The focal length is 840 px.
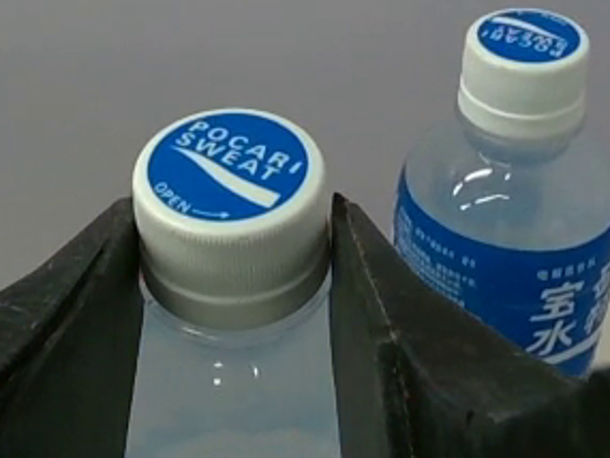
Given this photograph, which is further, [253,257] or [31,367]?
[253,257]

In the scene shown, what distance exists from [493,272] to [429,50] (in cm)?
29.3

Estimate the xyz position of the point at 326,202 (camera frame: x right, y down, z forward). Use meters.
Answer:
(0.003, -0.004, 0.131)

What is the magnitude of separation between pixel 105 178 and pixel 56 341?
0.466 meters

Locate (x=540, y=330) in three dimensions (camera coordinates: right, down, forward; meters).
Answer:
(0.062, 0.026, 0.232)

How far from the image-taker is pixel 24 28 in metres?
0.462

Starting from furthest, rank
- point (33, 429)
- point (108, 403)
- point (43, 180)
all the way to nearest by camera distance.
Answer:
point (43, 180), point (108, 403), point (33, 429)

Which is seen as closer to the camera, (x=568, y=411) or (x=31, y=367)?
(x=568, y=411)

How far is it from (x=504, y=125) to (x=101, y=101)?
1.124ft

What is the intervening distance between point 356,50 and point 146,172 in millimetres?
376

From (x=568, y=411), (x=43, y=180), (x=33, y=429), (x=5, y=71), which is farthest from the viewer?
(x=43, y=180)

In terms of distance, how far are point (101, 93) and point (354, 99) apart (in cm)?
15.3

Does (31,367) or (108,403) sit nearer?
(31,367)

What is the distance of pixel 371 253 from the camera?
0.116 m

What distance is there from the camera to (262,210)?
122 mm

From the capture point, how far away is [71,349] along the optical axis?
0.095m

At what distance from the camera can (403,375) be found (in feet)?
0.261

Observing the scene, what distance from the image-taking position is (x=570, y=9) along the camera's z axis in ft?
1.566

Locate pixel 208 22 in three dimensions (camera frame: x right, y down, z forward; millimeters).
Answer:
(-55, -117, 468)

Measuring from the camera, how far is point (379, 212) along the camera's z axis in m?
0.567

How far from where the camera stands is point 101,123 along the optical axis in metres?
0.511

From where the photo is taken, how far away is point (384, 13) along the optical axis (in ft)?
1.547

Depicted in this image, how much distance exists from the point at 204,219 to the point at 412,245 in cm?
12.5
